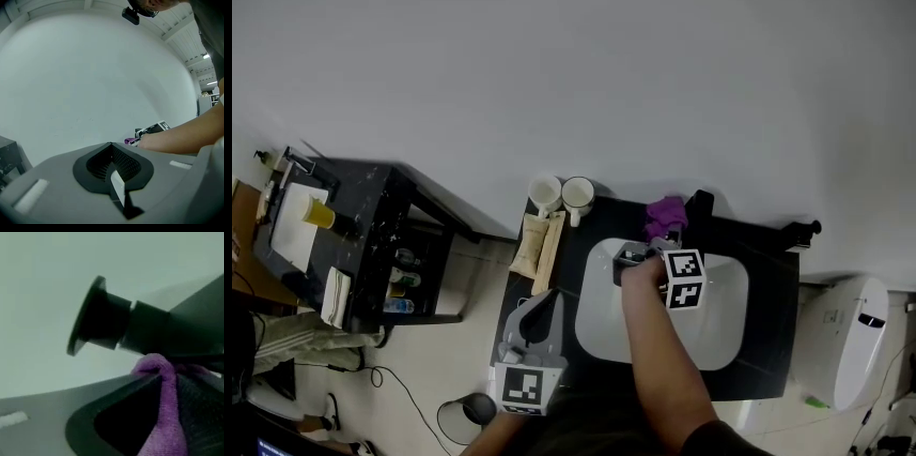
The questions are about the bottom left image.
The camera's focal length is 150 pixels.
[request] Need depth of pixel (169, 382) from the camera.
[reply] From where the picture was taken, pixel (169, 382) is about 0.117 m away.
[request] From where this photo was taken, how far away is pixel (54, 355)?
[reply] Measured from the camera, pixel (54, 355) is 0.192 m away.
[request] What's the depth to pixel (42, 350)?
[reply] In this image, the depth of pixel (42, 350) is roughly 0.191 m.
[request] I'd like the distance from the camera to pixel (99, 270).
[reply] The estimated depth of pixel (99, 270) from the camera is 0.190 m.
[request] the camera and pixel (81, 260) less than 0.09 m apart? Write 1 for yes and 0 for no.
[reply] 0
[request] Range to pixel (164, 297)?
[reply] Relative to the camera, pixel (164, 297) sits at a depth of 0.195 m.
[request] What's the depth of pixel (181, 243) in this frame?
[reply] Along the camera's viewing axis, pixel (181, 243) is 0.194 m out.
